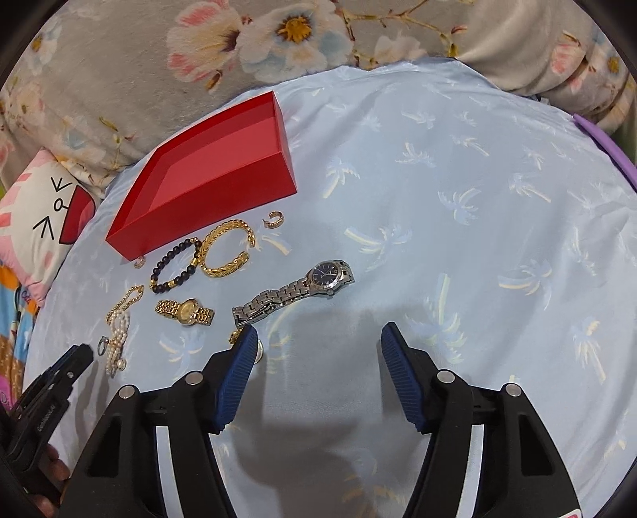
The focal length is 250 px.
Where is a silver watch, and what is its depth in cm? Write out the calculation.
Location: (328, 275)
Edge pixels: (235, 324), (349, 267)
Span in pixels = sqrt((349 - 235)^2 + (324 - 267)^2) = 127 px
True span: about 8.7 cm
Distance from the camera = focal length * true span / span in pixels = 250 * 8.7 / 127 = 17.1 cm
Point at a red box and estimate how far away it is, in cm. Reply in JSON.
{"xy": [251, 153], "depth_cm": 30.5}
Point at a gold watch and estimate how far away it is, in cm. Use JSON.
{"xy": [189, 312], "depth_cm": 17.3}
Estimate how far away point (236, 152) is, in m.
0.320
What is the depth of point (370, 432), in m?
0.105
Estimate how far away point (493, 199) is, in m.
0.174
